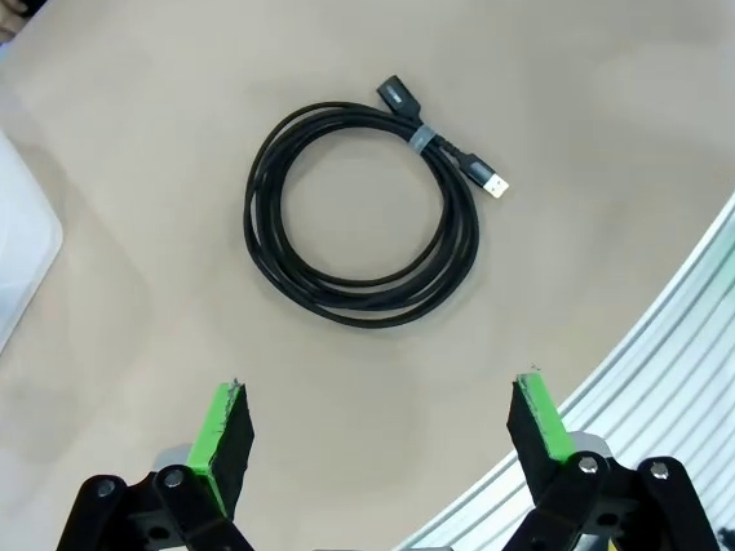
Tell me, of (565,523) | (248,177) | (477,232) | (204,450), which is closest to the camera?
(565,523)

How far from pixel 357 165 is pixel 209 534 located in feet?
0.902

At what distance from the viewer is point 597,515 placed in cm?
9.0

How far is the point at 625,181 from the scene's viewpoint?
309 mm

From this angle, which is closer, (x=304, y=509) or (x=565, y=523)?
(x=565, y=523)

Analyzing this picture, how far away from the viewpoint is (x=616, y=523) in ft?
0.291

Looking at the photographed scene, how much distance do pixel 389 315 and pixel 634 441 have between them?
0.349 meters

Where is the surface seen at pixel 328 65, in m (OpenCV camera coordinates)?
(-0.030, -0.156, 0.324)

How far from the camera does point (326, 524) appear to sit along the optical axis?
31.5 cm

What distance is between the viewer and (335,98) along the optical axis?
1.060 ft

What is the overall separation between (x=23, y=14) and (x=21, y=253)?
473mm

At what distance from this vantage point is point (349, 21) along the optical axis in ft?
1.065

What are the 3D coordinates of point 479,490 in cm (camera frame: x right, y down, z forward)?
(11.8, 23.0, 45.3)

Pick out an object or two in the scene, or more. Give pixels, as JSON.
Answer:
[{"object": "flat USB cable coil", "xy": [358, 312]}]

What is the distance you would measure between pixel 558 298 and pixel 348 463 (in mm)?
190

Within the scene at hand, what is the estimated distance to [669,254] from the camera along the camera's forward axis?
30.6 centimetres

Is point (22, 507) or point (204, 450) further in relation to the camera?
point (22, 507)

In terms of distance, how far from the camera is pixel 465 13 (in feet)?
1.049
